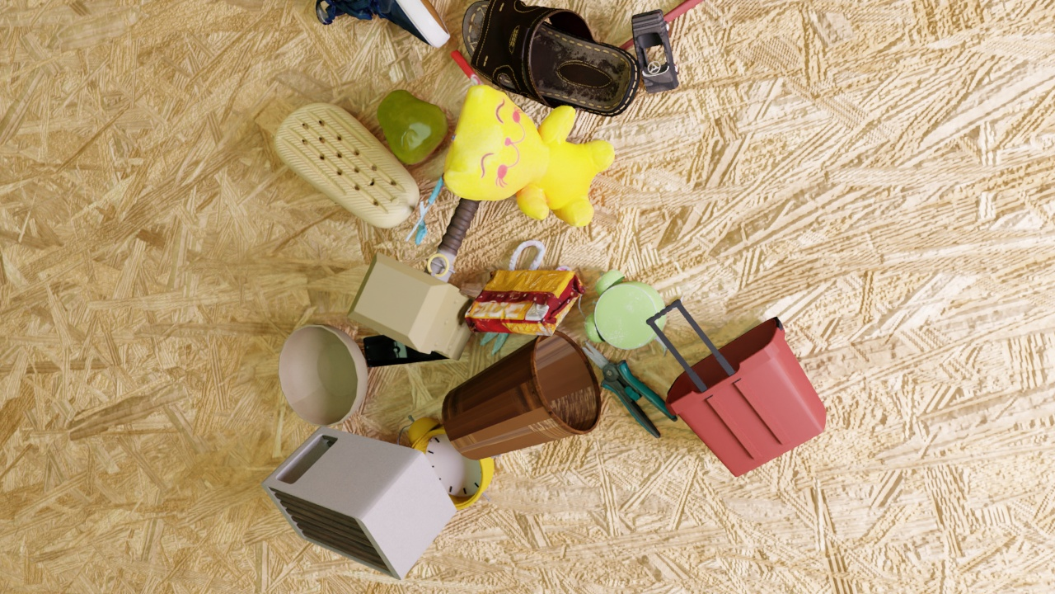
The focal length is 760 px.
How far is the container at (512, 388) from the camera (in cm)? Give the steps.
Edges: (440, 421), (597, 377)
Physical span across the line of sight ~ 20.5 cm
Span in the image = sqrt((597 - 440)**2 + (421 - 377)**2) = 163 px
Depth = focal length * physical span / span in the image = 760 * 20.5 / 163 = 95.6 cm
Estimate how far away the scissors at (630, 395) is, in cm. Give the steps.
Edges: (585, 343), (659, 437)
Physical span across the line of sight ~ 14.8 cm
Span in the image = sqrt((659 - 585)**2 + (437 - 343)**2) = 120 px
Depth = focal length * physical span / span in the image = 760 * 14.8 / 120 = 93.7 cm
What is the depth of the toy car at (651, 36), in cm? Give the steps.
Edges: (646, 12), (662, 91)
Physical span across the line of sight ~ 9.2 cm
Span in the image = sqrt((662 - 646)**2 + (91 - 12)**2) = 81 px
Depth = focal length * physical span / span in the image = 760 * 9.2 / 81 = 86.3 cm
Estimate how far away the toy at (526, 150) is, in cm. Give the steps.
Edges: (458, 120), (611, 163)
Physical span across the line of sight ~ 18.7 cm
Span in the image = sqrt((611 - 458)**2 + (163 - 120)**2) = 159 px
Depth = focal length * physical span / span in the image = 760 * 18.7 / 159 = 89.4 cm
